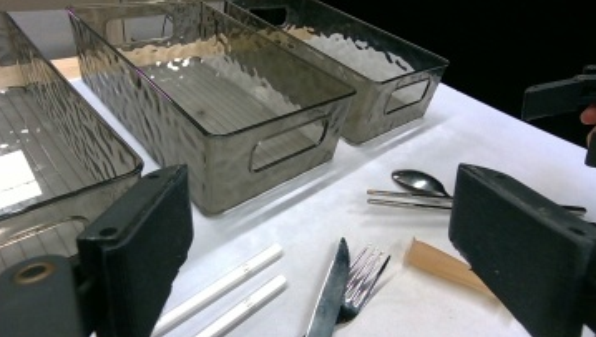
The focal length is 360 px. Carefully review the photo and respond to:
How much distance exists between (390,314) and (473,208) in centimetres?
17.7

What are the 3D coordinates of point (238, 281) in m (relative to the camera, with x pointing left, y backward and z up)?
(0.039, -0.236, -0.074)

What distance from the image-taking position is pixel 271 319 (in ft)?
0.727

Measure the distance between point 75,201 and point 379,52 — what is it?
0.427 m

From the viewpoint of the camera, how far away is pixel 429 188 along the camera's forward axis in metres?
0.344

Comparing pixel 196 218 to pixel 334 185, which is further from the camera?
pixel 334 185

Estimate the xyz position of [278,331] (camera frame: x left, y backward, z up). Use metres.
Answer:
(0.012, -0.216, -0.097)

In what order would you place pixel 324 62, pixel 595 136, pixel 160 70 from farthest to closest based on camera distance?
pixel 160 70, pixel 324 62, pixel 595 136

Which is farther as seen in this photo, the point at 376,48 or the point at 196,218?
the point at 376,48

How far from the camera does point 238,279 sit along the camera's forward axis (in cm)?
23.7

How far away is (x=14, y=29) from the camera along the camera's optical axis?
0.308m

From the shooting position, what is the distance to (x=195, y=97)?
40.1 cm

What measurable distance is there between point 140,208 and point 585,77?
0.319m

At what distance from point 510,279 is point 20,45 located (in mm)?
391

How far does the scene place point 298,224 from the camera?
0.286 meters

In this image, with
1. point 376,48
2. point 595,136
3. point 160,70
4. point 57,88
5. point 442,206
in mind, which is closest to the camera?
point 595,136

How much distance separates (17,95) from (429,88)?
439 mm

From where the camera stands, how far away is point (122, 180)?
184 millimetres

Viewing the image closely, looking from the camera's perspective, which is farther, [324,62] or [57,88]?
[324,62]

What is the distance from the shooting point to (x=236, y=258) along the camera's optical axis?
0.251m

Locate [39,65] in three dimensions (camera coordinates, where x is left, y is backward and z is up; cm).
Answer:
(20.6, -28.0, 8.2)

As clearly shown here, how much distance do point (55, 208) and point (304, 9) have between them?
50.5cm

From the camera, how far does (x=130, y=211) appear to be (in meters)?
0.071
